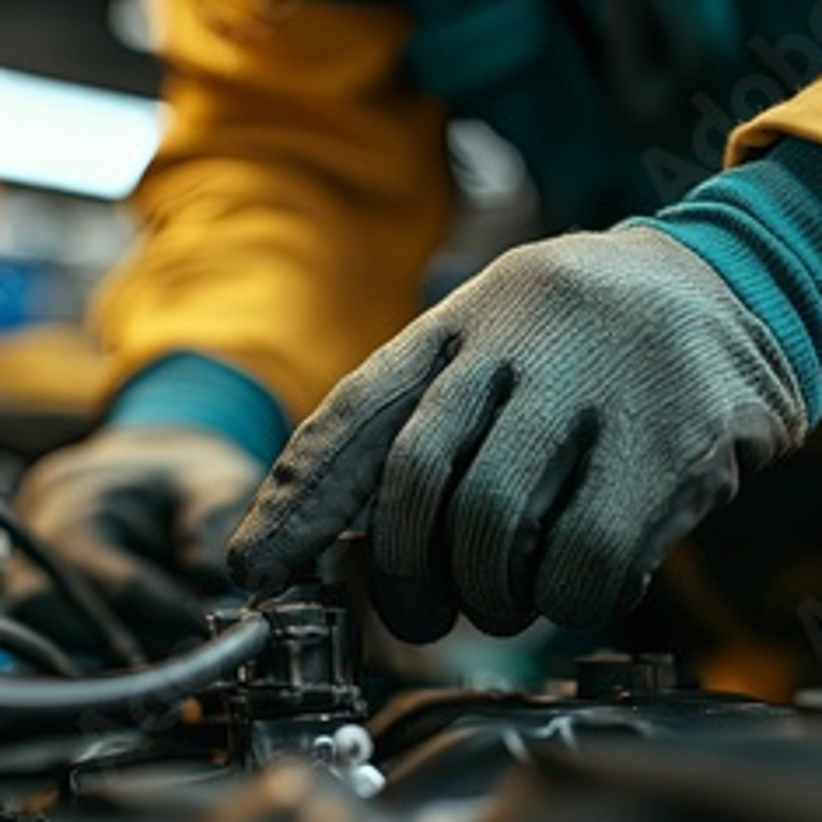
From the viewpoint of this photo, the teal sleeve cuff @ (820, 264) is five hundred ninety-nine millimetres away.
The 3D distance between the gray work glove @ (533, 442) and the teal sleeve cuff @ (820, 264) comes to one hundred ten millimetres.
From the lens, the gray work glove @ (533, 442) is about five hundred sixty-three millimetres away.
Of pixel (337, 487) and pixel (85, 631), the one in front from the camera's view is pixel (337, 487).
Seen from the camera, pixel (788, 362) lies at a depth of five hundred ninety-three millimetres.
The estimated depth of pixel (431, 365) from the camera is five hundred ninety-eight millimetres.
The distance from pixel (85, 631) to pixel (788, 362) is two hundred fifty-one millimetres.
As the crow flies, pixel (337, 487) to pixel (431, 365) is forty-seven millimetres.
